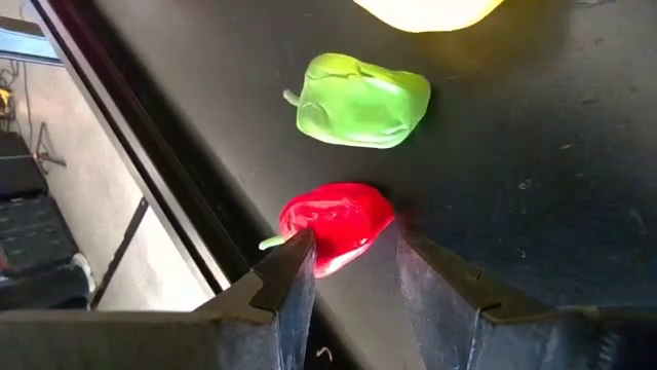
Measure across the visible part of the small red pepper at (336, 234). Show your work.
Physical span ≈ 2.8 cm
Edges: (294, 198), (360, 254)
Apparent span = √((360 − 294)² + (254 − 198)²) = 87 px
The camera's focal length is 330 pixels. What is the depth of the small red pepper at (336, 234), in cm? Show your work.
Depth = focal length × physical span / apparent span = 330 × 2.8 / 87 = 10.6 cm
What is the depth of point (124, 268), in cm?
208.7
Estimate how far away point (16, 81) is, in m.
2.461
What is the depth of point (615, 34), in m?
0.071
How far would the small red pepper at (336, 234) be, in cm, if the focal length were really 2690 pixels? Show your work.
Depth = focal length × physical span / apparent span = 2690 × 2.8 / 87 = 86.6 cm
